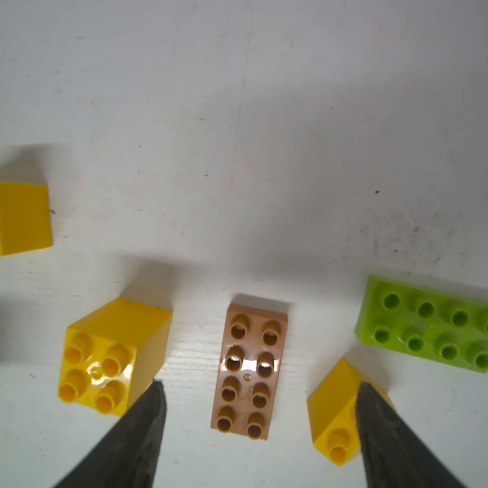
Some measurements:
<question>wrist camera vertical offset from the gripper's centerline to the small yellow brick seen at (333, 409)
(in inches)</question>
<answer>1.5 down</answer>
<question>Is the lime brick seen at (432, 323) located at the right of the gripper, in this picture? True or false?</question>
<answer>true</answer>
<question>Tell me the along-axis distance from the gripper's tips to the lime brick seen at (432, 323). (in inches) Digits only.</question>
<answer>1.7</answer>
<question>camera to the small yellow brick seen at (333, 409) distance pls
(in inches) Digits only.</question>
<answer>5.1</answer>
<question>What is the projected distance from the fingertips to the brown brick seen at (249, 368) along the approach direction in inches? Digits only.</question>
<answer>1.5</answer>
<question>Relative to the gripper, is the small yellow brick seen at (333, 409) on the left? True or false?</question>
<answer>false</answer>
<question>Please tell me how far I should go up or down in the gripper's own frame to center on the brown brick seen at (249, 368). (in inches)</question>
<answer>1.3 down</answer>
